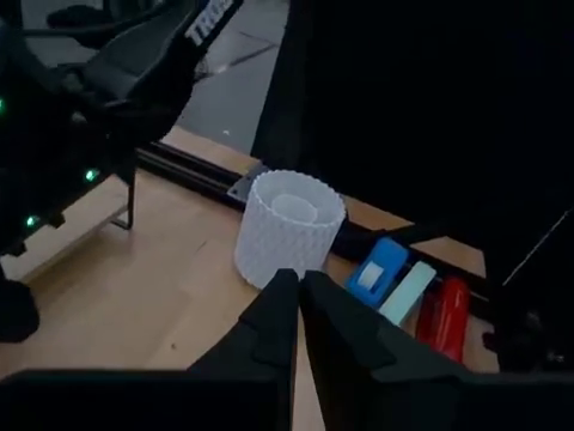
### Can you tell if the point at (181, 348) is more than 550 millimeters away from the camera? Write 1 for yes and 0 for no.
0

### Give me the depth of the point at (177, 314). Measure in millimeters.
442

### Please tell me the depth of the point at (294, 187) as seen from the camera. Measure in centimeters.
52

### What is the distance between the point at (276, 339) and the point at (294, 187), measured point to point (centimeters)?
45

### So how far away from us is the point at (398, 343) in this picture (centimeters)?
7

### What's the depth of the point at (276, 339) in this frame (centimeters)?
7

